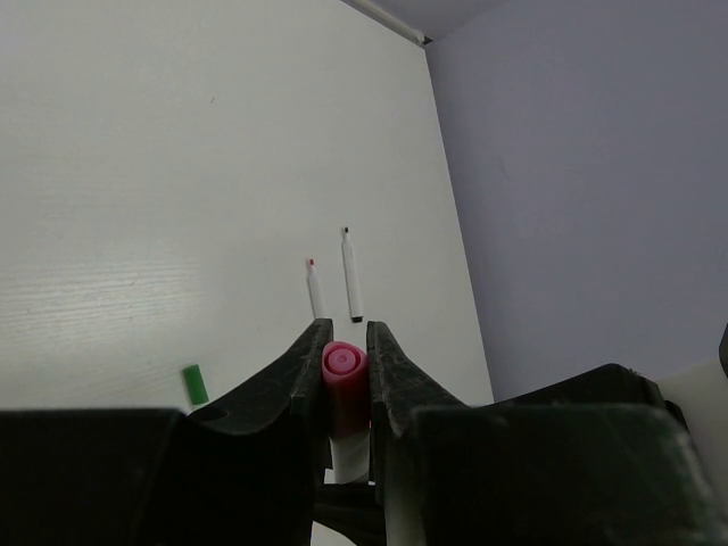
61 cm: is the loose green cap located at 193,385 farther than that from the camera? Return a boolean. False
what is distance of the point at 303,295 to the camera
Measure in centimeters. 45.9
Checking: how far is the point at 572,130 from my camera right now in centimeters? 68.4
The point at 24,267 is it farther from camera than the point at 598,345? Return a boolean. False
Compare the depth of the point at 676,337 and the point at 282,17; which is closer to the camera? point at 282,17
